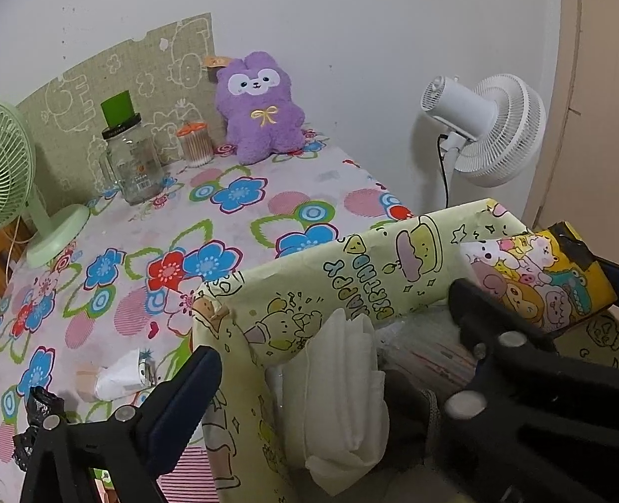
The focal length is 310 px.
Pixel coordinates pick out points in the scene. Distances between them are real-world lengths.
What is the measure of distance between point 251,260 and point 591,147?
1.073m

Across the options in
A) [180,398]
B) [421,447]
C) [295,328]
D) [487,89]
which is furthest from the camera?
[487,89]

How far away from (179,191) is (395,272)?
404mm

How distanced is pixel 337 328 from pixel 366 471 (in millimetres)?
64

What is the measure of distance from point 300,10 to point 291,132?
280 mm

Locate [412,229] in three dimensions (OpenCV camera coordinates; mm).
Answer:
(58, -13, 168)

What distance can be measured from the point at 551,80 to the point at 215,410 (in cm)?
121.9

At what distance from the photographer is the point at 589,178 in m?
0.680

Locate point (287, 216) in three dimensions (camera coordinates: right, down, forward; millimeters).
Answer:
(-27, -42, 362)

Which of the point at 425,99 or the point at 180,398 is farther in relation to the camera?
the point at 425,99

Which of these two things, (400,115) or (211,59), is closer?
(211,59)

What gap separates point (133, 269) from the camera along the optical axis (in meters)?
0.336

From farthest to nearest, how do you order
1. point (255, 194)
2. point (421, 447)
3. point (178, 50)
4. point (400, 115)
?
point (400, 115), point (178, 50), point (255, 194), point (421, 447)

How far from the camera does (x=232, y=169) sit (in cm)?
48.7

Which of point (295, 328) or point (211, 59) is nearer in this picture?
point (295, 328)

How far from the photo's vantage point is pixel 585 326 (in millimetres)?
108

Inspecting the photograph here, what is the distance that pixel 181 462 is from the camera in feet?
0.551

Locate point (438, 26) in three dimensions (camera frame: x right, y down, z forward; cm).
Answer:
(29.0, -55.6, 54.9)

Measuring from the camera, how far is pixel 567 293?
9.3 centimetres

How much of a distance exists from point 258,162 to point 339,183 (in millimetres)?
164

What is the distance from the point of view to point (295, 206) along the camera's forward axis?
376mm

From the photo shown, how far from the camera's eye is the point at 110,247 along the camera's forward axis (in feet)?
1.260

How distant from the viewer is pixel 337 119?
64.9cm
